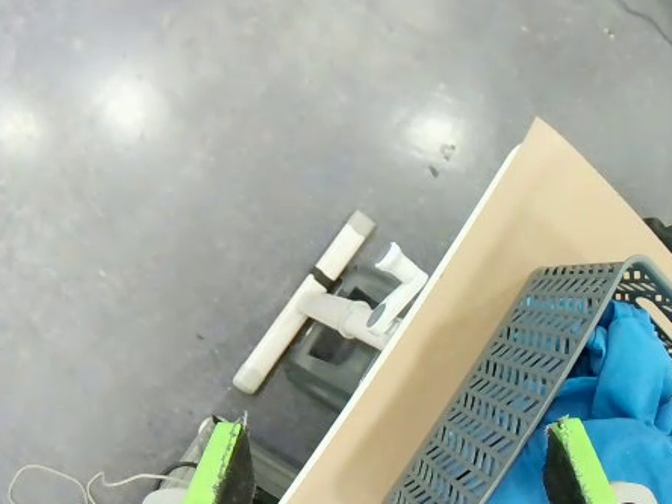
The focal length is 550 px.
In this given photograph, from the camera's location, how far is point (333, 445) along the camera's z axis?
17.42 inches

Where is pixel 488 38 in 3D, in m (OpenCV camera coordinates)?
(0.421, -0.606, 1.431)

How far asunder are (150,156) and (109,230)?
0.194 m

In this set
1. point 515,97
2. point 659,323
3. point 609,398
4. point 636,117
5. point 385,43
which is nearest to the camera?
point 609,398

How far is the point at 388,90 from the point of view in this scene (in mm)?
1354

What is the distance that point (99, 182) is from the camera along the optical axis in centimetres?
118.7

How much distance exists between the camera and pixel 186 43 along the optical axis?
1232 millimetres

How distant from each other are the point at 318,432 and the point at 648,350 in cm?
106.8

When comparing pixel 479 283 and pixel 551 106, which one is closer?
pixel 479 283

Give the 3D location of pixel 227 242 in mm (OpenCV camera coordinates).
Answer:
(-252, -21, 1261)

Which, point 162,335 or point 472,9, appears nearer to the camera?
point 162,335

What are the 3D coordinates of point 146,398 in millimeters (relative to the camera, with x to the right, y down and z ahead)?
(-451, 342, 1213)

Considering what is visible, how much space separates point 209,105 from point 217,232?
30.1cm

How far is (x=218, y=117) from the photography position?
4.113ft

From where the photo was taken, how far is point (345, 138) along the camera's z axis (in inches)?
52.28

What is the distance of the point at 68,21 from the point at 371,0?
779mm

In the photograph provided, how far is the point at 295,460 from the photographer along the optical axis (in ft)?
4.271

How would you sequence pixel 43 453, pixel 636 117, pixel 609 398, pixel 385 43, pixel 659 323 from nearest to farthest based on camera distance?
pixel 609 398 < pixel 659 323 < pixel 43 453 < pixel 385 43 < pixel 636 117

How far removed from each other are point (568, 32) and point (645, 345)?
4.778ft

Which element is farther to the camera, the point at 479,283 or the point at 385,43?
the point at 385,43

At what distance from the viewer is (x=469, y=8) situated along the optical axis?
1416mm

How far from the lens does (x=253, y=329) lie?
1275mm

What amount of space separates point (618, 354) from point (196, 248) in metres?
1.035
